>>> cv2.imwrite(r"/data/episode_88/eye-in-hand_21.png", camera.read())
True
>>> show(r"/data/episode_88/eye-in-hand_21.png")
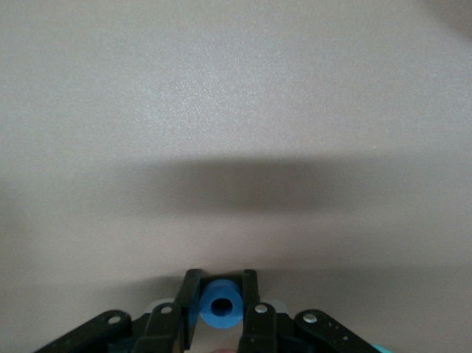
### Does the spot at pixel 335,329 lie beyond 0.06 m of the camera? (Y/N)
Y

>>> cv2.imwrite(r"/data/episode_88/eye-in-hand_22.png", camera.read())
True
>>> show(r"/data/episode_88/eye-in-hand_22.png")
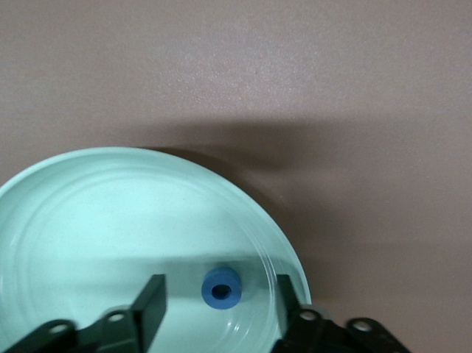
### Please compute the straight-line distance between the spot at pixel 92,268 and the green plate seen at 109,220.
roughly 0.036 m

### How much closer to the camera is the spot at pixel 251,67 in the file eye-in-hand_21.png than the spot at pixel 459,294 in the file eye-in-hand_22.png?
0.033 m

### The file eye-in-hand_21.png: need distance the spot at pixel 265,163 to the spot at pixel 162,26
roughly 0.086 m

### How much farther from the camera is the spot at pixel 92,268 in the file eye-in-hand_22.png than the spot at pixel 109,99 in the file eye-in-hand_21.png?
0.030 m

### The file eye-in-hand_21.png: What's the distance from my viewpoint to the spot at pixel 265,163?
roughly 0.150 m

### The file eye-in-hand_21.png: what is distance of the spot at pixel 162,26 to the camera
roughly 0.142 m

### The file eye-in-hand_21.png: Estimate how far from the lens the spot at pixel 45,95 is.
roughly 0.145 m

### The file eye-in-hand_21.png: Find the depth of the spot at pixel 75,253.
roughly 0.155 m

